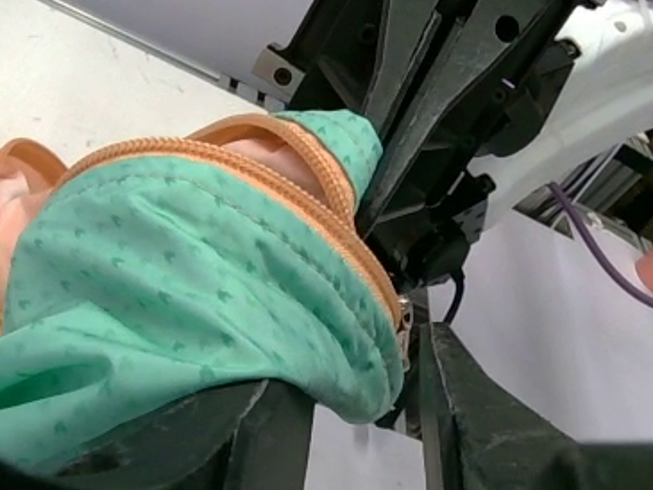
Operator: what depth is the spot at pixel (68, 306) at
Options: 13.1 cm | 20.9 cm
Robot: 13.1 cm
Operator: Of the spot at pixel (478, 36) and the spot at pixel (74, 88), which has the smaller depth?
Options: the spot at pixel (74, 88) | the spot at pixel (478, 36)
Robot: the spot at pixel (478, 36)
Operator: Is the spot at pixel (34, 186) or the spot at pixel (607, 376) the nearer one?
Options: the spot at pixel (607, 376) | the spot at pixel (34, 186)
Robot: the spot at pixel (34, 186)
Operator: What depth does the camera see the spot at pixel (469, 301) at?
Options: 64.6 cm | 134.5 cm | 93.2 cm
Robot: 64.6 cm
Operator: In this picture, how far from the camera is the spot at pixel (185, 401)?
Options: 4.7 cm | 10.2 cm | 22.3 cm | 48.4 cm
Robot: 10.2 cm
